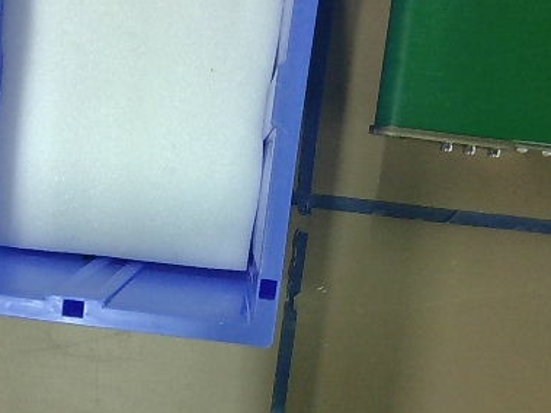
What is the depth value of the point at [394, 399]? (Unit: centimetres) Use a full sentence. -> The camera depth at the point at [394, 399] is 47.7 cm.
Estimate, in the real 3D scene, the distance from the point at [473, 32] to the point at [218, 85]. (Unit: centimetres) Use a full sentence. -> The vector from the point at [473, 32] to the point at [218, 85] has a length of 15.4 cm.
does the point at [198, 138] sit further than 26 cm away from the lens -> Yep
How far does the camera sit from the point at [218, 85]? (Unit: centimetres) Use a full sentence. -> The range from the camera to the point at [218, 85] is 43.0 cm.
